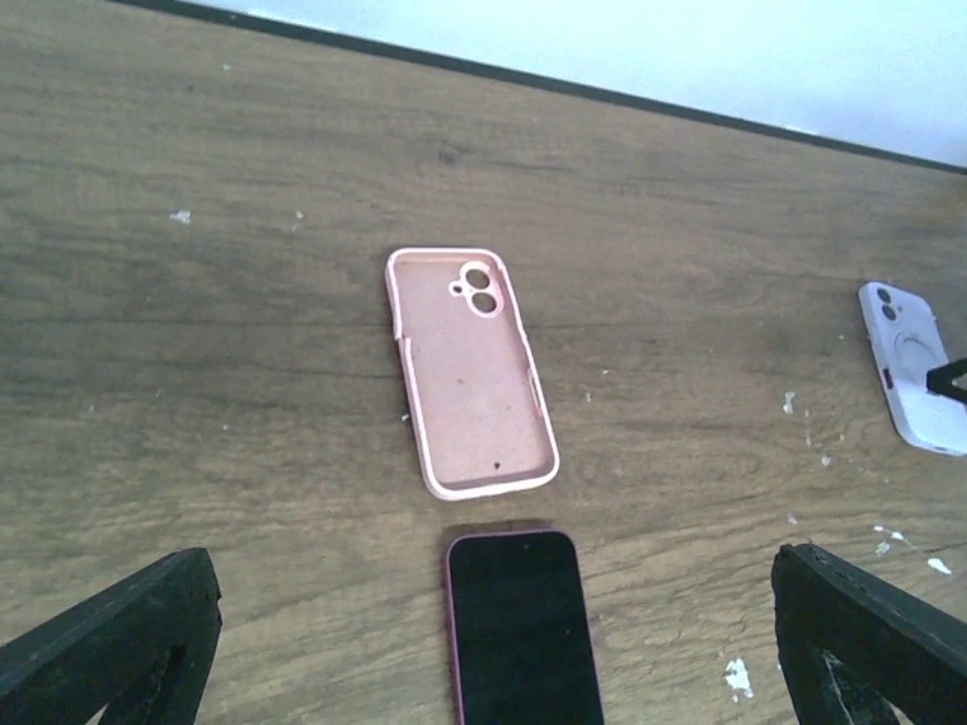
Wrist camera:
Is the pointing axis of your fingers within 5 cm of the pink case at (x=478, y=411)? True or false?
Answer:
False.
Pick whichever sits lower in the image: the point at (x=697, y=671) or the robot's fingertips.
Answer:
In the image, the point at (x=697, y=671) appears lower than the robot's fingertips.
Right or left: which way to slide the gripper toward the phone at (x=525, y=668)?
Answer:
Should be right.
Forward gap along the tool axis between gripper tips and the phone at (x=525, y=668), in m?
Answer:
Close to 0.120 m.
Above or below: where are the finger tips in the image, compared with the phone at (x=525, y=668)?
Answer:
In the image, the finger tips are above the phone at (x=525, y=668).
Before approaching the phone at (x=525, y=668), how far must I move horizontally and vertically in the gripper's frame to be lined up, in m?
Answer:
Aligning the claw with the phone at (x=525, y=668) in the gripper's own frame takes 0.016 m to the right and 0.173 m down.
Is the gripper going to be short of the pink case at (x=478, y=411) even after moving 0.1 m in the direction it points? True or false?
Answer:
True.
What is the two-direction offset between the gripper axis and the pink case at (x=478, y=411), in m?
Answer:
It's 0.007 m to the left and 0.091 m down.
